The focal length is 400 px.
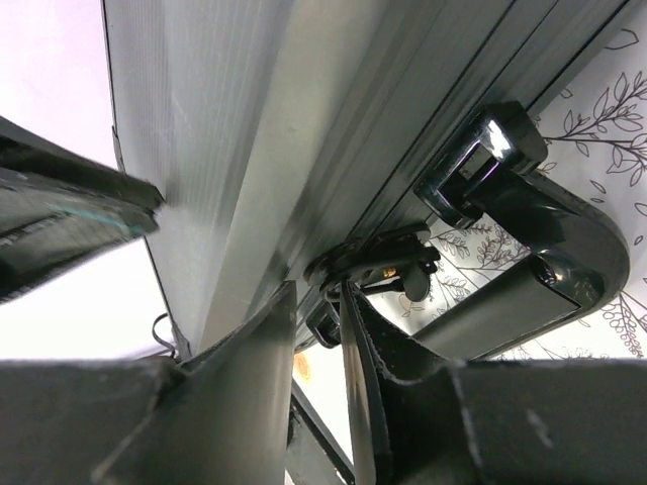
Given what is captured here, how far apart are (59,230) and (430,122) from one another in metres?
0.161

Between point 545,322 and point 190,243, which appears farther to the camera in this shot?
point 190,243

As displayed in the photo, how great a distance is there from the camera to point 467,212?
0.397 ft

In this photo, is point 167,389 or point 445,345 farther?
point 445,345

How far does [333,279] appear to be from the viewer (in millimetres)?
144

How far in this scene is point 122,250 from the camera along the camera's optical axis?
0.653 metres

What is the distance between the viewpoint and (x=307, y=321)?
21.6cm

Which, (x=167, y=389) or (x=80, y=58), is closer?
(x=167, y=389)

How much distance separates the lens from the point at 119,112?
0.263m

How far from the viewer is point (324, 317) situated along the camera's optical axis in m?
0.205

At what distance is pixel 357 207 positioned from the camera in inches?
4.89

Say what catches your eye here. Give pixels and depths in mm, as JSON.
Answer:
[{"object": "black latch", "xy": [379, 263], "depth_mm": 148}, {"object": "handle", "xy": [536, 273], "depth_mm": 125}]

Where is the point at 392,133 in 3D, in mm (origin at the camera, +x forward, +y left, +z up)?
(99, -18, 27)

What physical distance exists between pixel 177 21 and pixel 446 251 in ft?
0.462

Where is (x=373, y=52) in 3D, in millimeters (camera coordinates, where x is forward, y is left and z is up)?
(74, -10, 36)

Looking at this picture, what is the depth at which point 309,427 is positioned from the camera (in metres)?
0.379

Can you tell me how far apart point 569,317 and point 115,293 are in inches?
28.20

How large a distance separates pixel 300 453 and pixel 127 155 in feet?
1.082
